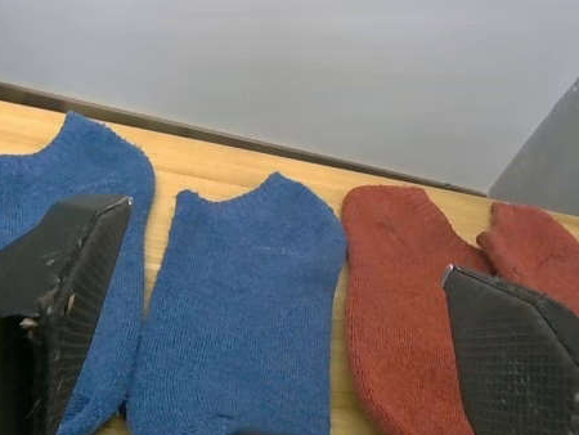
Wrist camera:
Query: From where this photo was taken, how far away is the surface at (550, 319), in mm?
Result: Maybe 77 mm.
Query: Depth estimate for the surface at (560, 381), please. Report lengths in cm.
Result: The surface at (560, 381) sits about 7.1 cm away.
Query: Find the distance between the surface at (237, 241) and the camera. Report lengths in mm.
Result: Roughly 269 mm from the viewpoint.
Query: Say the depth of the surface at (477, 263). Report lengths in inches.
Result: I'd say 11.9 in.
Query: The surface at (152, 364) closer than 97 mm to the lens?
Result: No
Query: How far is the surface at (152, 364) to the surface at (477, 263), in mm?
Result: That's roughly 195 mm.
